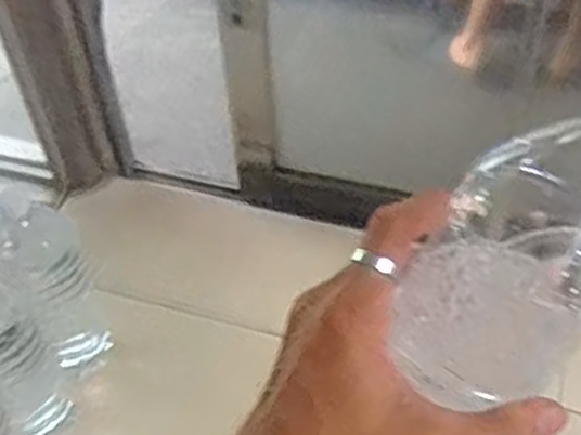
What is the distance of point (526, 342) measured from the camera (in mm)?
358

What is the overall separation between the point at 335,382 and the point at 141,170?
77.9cm

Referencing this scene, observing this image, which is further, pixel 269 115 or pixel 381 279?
pixel 269 115

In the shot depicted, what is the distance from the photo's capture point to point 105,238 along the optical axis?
941mm

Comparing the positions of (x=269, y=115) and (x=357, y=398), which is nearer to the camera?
(x=357, y=398)

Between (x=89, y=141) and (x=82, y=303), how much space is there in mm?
234

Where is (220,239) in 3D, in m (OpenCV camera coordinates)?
(-0.082, 0.026, 0.965)

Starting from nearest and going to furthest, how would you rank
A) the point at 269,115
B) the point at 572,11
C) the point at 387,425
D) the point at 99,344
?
the point at 387,425
the point at 99,344
the point at 269,115
the point at 572,11

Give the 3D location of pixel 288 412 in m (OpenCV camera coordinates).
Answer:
(-0.001, 0.081, 0.343)

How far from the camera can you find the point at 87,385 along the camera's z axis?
0.826 meters

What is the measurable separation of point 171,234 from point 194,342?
0.498 feet

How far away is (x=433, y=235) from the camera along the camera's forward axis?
35.3 centimetres

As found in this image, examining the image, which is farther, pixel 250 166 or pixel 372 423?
pixel 250 166

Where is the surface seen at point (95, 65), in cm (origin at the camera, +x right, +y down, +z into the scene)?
(-22.0, -17.2, 92.6)

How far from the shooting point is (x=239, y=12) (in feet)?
2.681

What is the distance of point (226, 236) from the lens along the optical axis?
0.969 meters

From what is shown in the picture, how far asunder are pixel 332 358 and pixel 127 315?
54.8 cm

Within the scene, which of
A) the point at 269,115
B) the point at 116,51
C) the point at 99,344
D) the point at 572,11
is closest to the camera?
the point at 99,344

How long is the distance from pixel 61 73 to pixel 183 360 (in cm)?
34.4

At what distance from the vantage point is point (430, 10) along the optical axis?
262.0 centimetres

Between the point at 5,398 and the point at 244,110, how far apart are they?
0.389m

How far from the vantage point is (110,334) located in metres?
0.838

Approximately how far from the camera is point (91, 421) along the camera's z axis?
2.655 ft
